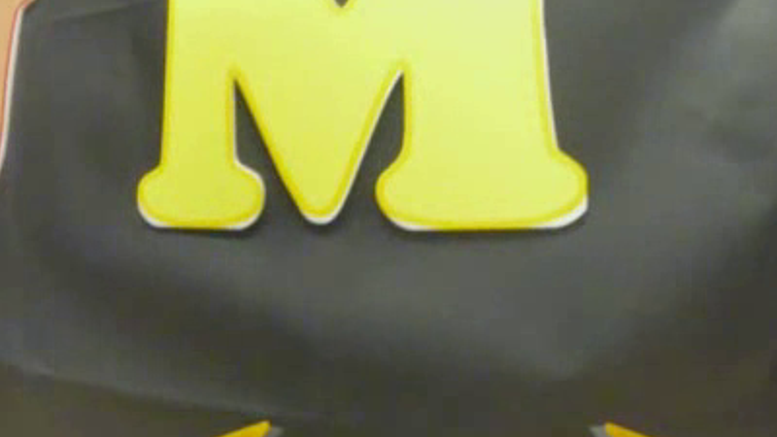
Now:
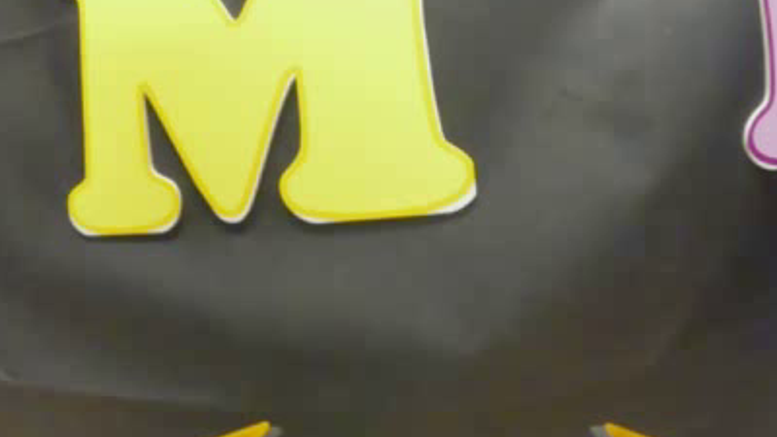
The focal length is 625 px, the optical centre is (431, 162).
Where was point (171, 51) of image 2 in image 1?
[268, 35]
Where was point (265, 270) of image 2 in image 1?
[351, 275]
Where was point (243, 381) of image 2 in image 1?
[317, 391]
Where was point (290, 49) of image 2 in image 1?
[398, 42]
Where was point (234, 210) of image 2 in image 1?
[322, 210]
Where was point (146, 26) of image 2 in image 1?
[242, 7]
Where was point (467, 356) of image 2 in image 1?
[560, 379]
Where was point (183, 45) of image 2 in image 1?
[281, 30]
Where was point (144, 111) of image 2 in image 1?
[233, 97]
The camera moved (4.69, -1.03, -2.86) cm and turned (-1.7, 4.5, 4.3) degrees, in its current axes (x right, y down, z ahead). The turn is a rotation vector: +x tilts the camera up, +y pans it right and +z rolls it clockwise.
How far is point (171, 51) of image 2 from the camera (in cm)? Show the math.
Same point in image 1: (268, 35)
Lens distortion: too large to triangulate
Estimated depth ≈ 51.2 cm
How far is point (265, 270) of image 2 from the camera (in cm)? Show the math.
Same point in image 1: (351, 275)
Lens distortion: too large to triangulate
Estimated depth ≈ 49.2 cm
